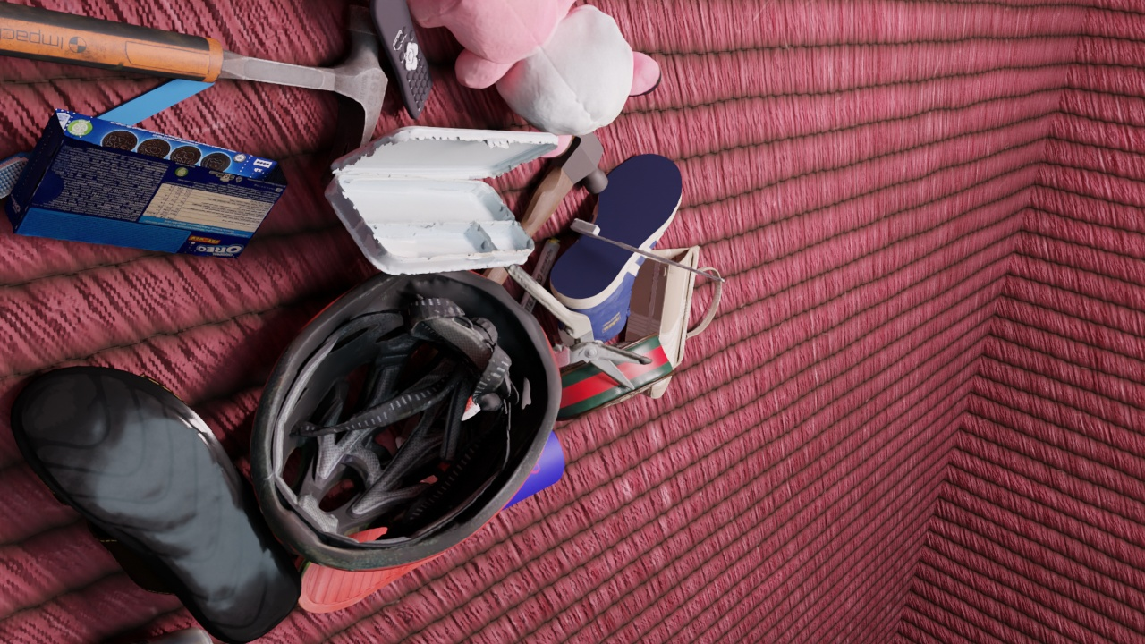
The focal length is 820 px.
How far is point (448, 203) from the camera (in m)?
0.609
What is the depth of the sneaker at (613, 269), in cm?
91.0
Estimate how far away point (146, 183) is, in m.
0.524
